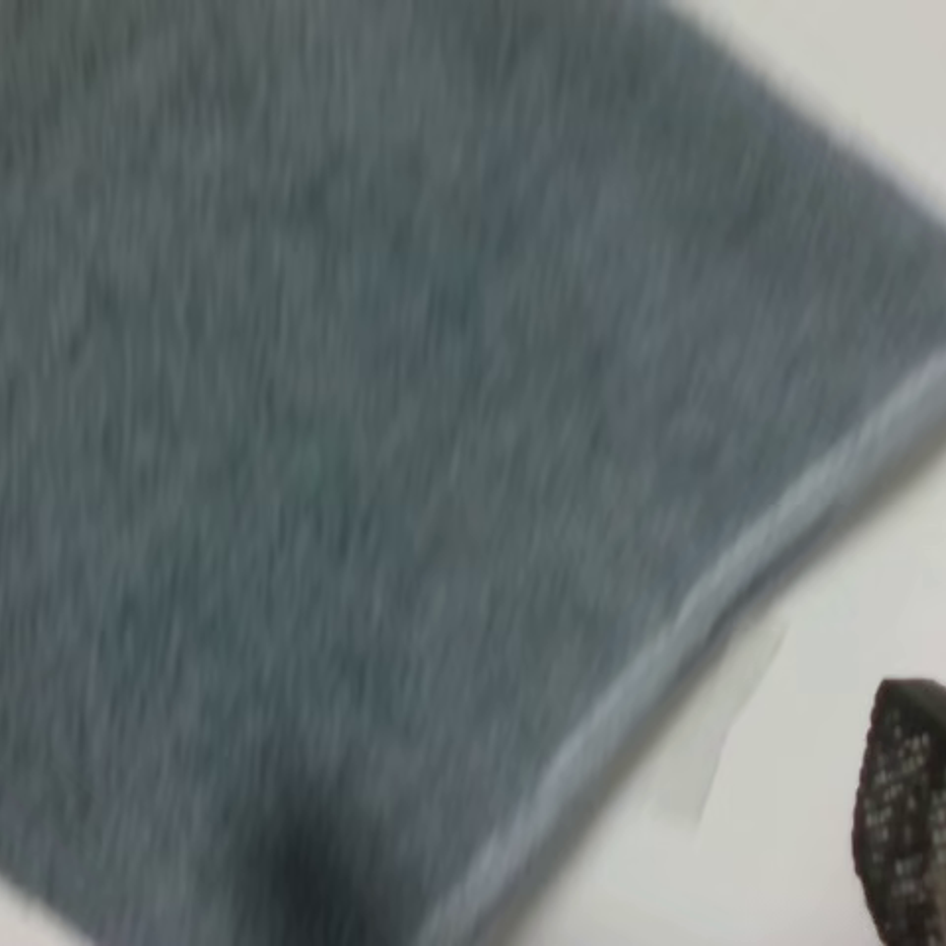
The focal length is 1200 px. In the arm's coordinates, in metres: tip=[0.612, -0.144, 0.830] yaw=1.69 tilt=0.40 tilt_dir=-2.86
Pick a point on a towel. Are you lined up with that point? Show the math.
Towel: pixel (274, 436)
Where the gripper would land: (389, 661)
Error right in the picture ≈ -0.018 m
Error up in the picture ≈ 0.035 m
Picture right, in the arm's axes = (cos(yaw), sin(yaw)) = (cos(1.69), sin(1.69)) = (-0.119, 0.993)
Picture up, in the arm's axes = (-sin(yaw), cos(yaw)) = (-0.993, -0.119)
Move = error right × picture right + error up × picture up = -0.018 × (-0.119, 0.993) + 0.035 × (-0.993, -0.119) = (-0.033, -0.022) m
New position = tip + move = (0.612, -0.144) + (-0.033, -0.022) = (0.579, -0.166) m
Distance to move = √((-0.033)² + (-0.022)²) = 0.040 m
Lined up (within 0.02 m)? 0.040 ≥ 0.02, so no
